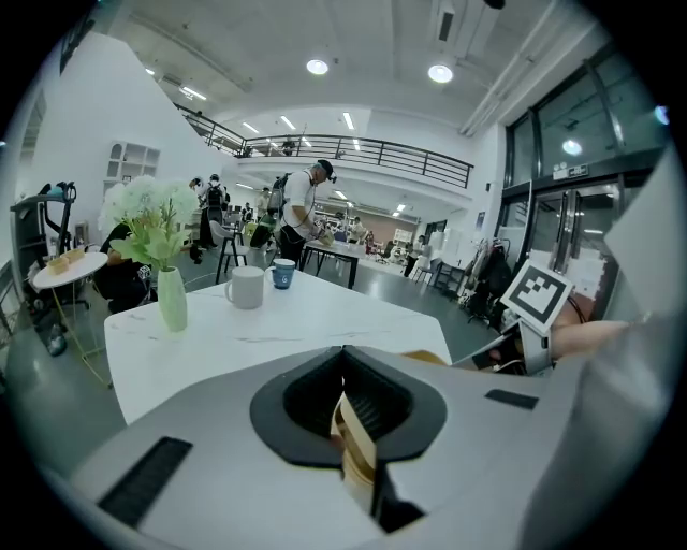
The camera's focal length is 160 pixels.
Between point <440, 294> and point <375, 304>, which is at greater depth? point <440, 294>
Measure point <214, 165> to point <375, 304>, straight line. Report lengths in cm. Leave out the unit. 485
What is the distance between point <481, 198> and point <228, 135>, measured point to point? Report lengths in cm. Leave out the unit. 743
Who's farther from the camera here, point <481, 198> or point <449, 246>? point <449, 246>
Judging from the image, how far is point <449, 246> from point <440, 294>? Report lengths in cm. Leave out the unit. 137
